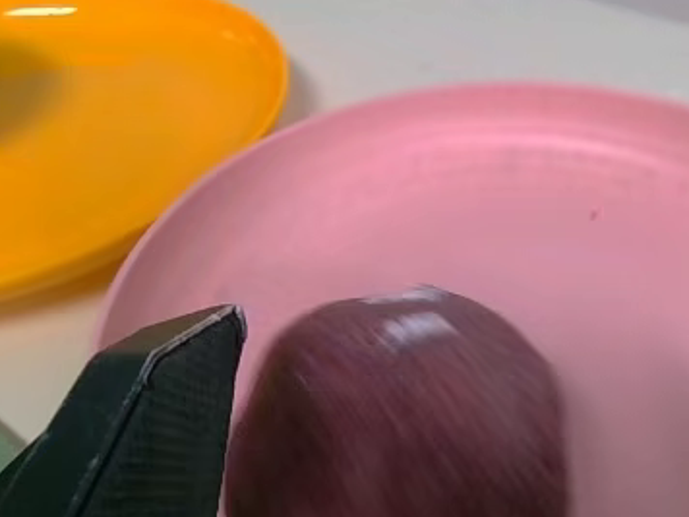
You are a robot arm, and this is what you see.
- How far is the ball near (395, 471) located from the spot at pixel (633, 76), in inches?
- 8.9 in
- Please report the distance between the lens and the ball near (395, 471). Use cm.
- 11.8 cm
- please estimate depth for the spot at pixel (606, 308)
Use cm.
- 18.8 cm
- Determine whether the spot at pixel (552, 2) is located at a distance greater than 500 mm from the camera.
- No
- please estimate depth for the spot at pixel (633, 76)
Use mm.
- 289 mm
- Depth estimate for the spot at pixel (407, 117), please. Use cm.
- 24.4 cm
